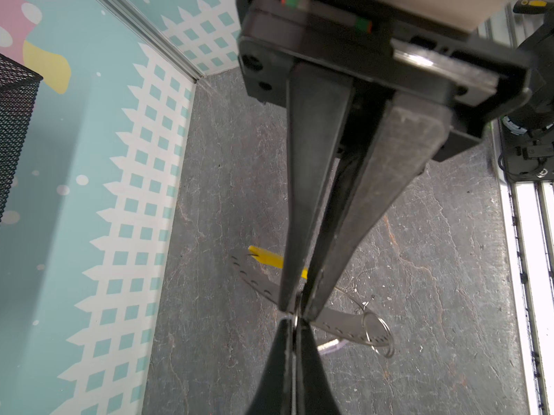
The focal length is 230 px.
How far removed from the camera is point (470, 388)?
1.008 feet

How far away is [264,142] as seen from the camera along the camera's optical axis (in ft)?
1.841

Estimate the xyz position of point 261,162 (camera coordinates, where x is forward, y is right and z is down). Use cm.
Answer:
(55.3, -3.4, -10.2)

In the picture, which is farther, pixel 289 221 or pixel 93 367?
pixel 93 367

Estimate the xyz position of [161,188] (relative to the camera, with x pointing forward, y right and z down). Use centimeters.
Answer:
(67.8, -32.2, -5.2)

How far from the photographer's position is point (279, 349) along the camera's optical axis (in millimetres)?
77

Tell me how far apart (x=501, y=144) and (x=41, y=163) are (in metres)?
0.805

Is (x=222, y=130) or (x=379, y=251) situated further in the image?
(x=222, y=130)

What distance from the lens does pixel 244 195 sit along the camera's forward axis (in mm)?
557

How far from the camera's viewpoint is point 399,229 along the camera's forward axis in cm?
38.5

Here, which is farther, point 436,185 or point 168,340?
point 168,340

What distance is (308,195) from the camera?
7.7cm

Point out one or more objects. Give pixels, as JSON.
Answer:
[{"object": "keyring", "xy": [259, 285]}]

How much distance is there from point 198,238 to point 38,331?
310 millimetres

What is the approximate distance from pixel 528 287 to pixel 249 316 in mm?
458

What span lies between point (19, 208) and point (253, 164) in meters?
0.427

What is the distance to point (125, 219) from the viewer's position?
1.952 ft

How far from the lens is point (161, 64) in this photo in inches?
26.72
